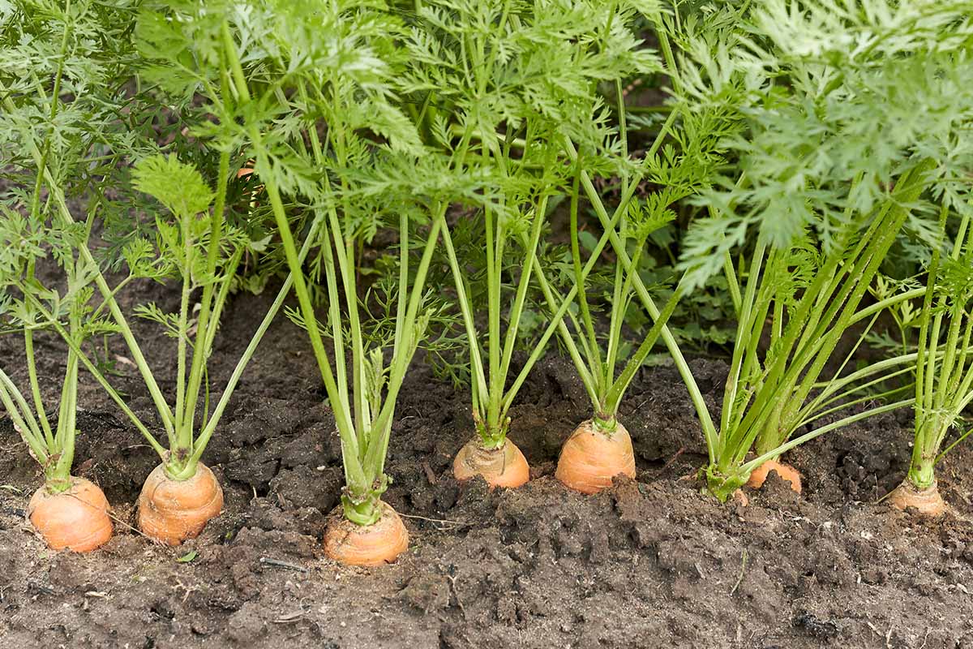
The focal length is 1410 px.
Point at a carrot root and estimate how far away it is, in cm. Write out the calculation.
Pixel: (178, 505)
Opposite edges: (138, 523), (219, 486)
Size in pixels = √((219 - 138)² + (523 - 486)²) = 89 px
Actual size ≈ 4.2 cm
Depth = focal length × actual size / size in pixels = 1410 × 4.2 / 89 = 66.5 cm
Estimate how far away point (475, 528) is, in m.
0.672
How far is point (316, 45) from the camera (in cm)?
55.0
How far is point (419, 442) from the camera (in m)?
0.743
